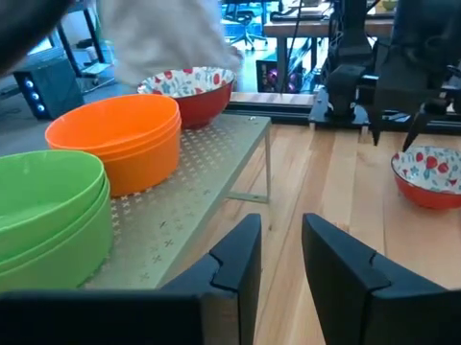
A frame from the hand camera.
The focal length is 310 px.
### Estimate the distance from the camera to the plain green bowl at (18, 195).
The plain green bowl at (18, 195) lies at roughly 9.4 inches from the camera.

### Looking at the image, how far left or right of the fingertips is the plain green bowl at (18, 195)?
The left-right offset of the plain green bowl at (18, 195) with respect to the end effector is 7.6 inches to the left.

